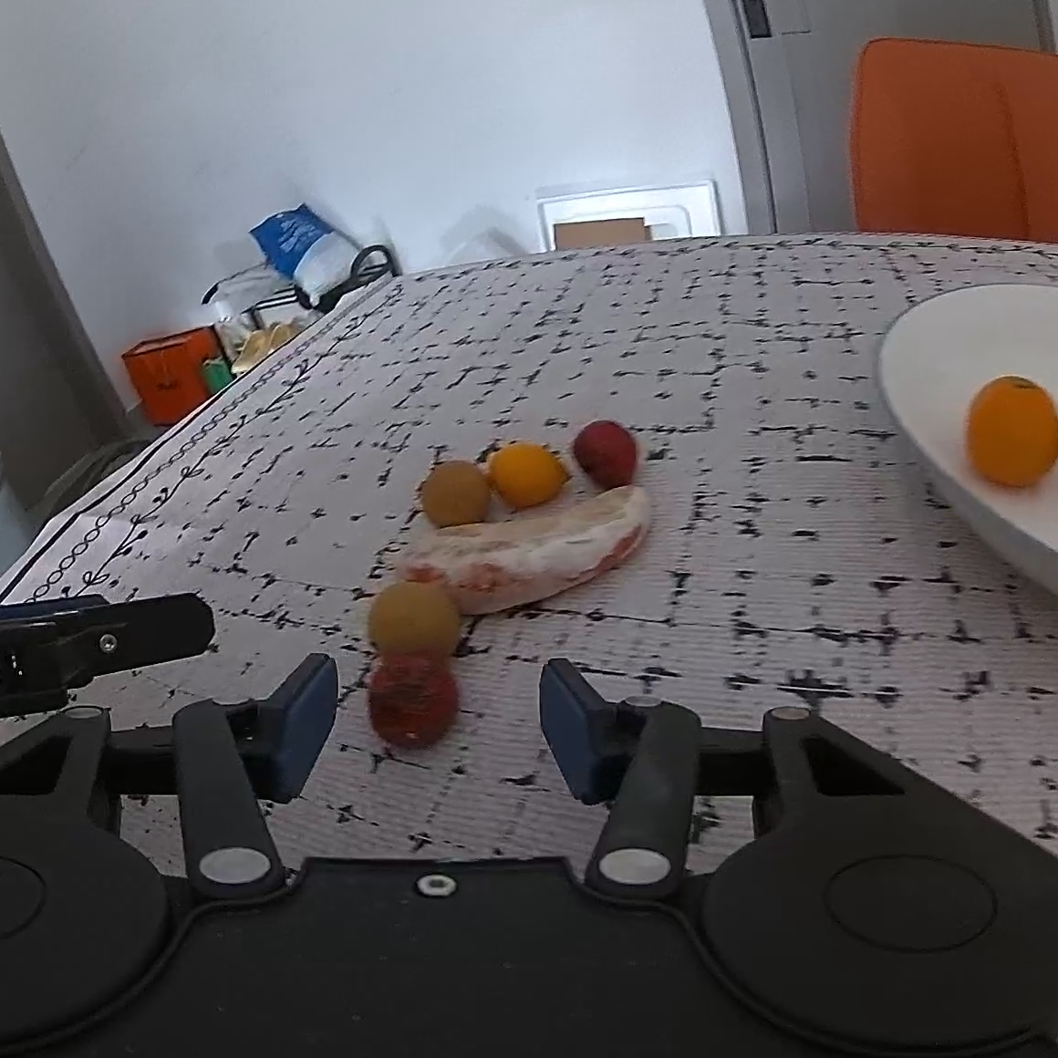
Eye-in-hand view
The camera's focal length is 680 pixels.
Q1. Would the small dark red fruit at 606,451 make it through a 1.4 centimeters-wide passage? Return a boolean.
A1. false

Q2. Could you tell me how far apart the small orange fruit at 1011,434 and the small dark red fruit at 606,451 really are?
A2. 14.5 centimeters

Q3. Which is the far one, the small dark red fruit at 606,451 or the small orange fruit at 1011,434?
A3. the small dark red fruit

